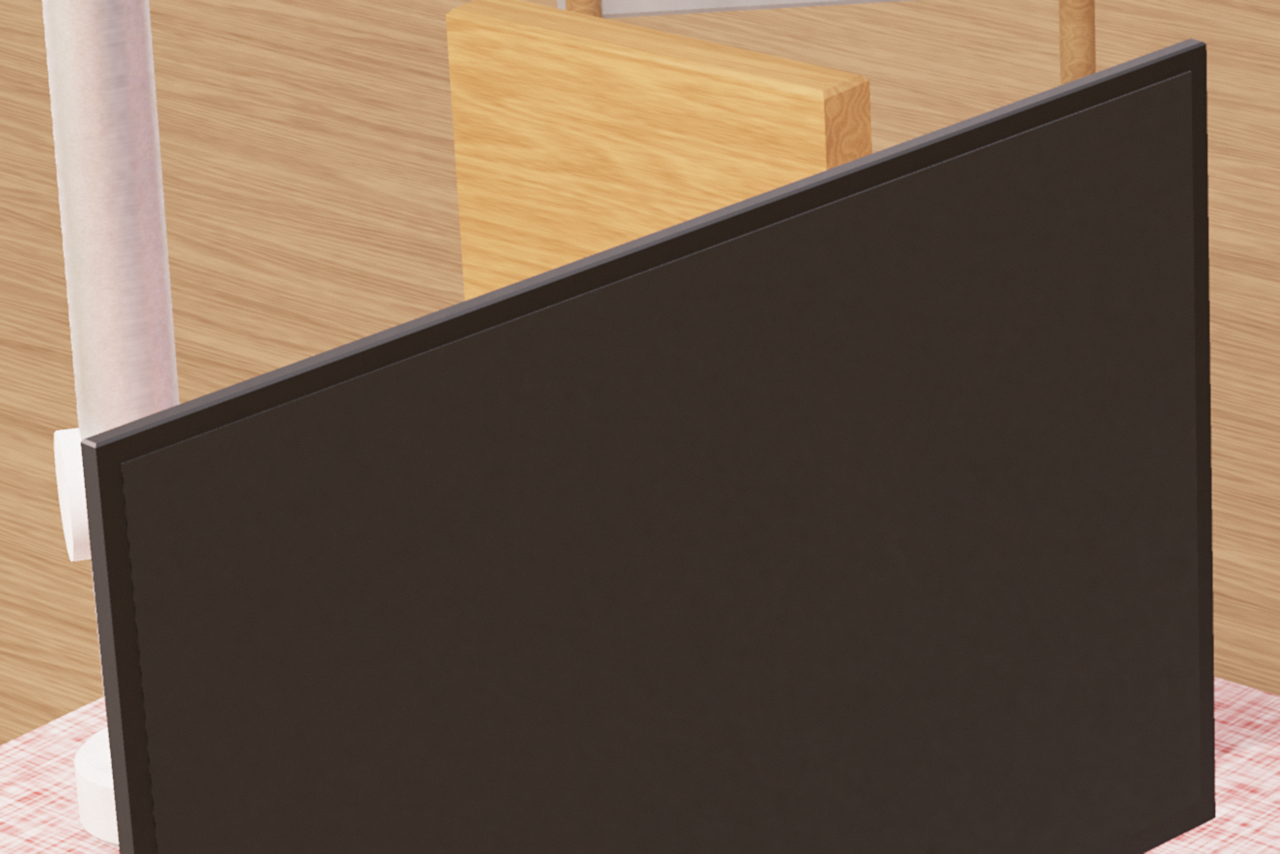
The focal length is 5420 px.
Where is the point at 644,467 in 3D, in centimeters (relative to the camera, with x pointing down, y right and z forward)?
(1.4, 0.2, 183.5)

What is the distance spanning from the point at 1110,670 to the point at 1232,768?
1.280 feet

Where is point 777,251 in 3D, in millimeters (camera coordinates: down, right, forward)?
(-60, 47, 1854)

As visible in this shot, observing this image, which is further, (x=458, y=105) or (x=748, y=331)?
(x=458, y=105)

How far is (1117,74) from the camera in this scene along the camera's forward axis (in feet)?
6.410

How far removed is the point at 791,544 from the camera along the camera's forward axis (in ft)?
6.217

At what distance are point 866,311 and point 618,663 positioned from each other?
15.5cm

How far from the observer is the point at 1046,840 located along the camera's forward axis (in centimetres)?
203.2

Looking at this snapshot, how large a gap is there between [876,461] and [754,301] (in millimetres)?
94

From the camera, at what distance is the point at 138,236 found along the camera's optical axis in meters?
2.280

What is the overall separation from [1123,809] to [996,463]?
0.174m

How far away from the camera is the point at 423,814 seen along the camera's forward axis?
5.918 ft

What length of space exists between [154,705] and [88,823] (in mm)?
697

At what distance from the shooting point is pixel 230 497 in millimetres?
1711

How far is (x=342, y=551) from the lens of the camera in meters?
1.750

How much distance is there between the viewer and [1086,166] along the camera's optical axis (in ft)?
6.408

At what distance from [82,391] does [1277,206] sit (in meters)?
3.371

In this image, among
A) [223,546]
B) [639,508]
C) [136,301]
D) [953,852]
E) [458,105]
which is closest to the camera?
[223,546]

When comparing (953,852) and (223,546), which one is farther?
(953,852)

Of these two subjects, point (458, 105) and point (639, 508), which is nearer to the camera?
point (639, 508)

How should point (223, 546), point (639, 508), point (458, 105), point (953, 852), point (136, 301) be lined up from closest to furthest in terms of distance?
point (223, 546) < point (639, 508) < point (953, 852) < point (136, 301) < point (458, 105)

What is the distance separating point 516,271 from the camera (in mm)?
3680

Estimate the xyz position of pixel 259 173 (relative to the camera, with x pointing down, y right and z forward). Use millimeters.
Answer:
(-272, -409, 5823)
